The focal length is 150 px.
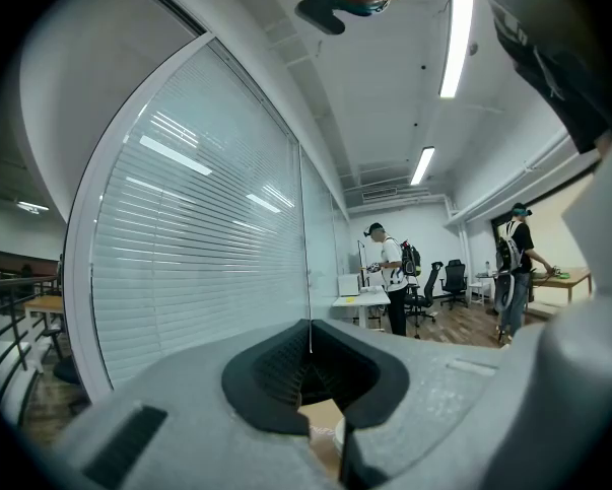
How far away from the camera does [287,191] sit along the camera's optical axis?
3.355 ft

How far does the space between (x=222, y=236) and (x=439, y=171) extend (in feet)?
15.410

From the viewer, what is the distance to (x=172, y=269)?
0.330 metres

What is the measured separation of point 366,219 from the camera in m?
4.167

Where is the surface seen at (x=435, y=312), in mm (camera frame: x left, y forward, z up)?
(-2753, 2510, -1449)

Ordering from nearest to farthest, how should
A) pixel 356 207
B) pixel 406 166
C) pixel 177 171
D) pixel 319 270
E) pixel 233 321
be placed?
pixel 177 171 < pixel 233 321 < pixel 319 270 < pixel 406 166 < pixel 356 207

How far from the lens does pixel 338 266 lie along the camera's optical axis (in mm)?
2180

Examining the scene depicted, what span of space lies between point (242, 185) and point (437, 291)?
4.837 meters

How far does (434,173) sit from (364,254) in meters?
2.798

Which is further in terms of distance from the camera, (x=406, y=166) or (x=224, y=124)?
(x=406, y=166)

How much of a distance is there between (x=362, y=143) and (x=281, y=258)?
2810mm

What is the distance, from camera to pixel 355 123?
6.632ft

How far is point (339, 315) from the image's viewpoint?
74.95 inches

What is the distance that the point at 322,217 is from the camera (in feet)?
5.649

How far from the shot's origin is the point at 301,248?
1.106 metres

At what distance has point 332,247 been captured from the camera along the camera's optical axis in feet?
6.467

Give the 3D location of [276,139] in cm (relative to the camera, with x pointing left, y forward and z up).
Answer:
(21.3, 96.7, 75.7)

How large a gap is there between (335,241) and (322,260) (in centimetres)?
76.9

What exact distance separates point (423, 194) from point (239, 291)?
4.551 metres

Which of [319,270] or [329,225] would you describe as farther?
[329,225]

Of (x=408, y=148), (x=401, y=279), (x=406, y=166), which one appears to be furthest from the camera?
(x=406, y=166)

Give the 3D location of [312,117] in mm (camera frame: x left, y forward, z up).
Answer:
(-84, 1937, 1943)

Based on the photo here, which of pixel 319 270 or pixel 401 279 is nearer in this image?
pixel 319 270
